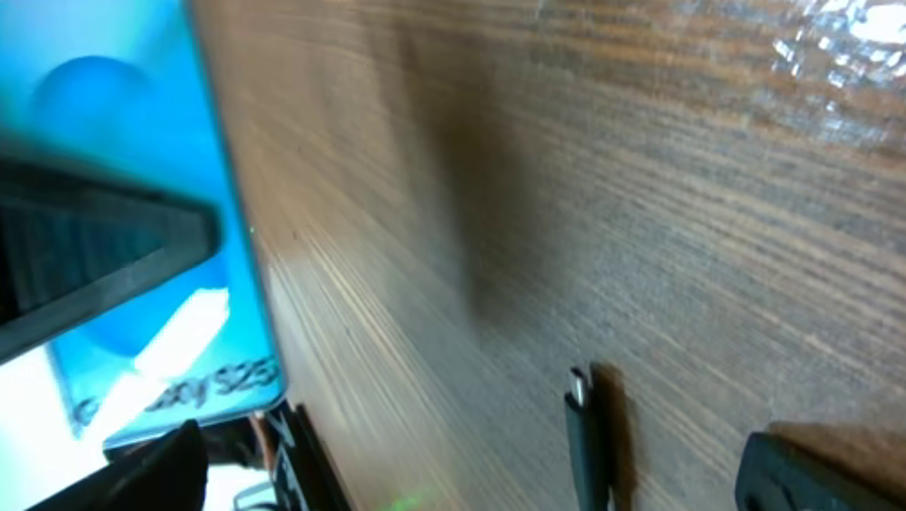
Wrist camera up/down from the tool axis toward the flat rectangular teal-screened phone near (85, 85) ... up
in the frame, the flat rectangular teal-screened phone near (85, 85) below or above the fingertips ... above
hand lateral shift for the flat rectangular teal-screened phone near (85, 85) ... 11.4 cm to the left
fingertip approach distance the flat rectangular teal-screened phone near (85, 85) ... 10.0 cm
